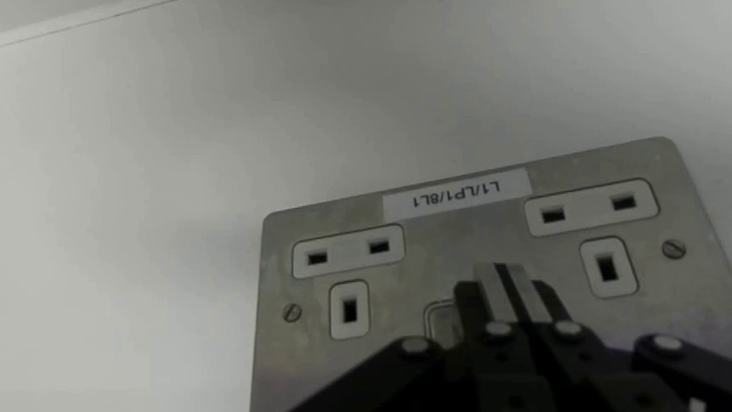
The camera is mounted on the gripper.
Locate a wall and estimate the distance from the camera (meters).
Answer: (105, 268), 0.227 meters
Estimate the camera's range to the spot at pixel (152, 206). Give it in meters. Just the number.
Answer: 0.239
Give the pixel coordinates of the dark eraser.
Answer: Not visible.
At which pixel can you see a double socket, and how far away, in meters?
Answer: (437, 245), 0.191 meters
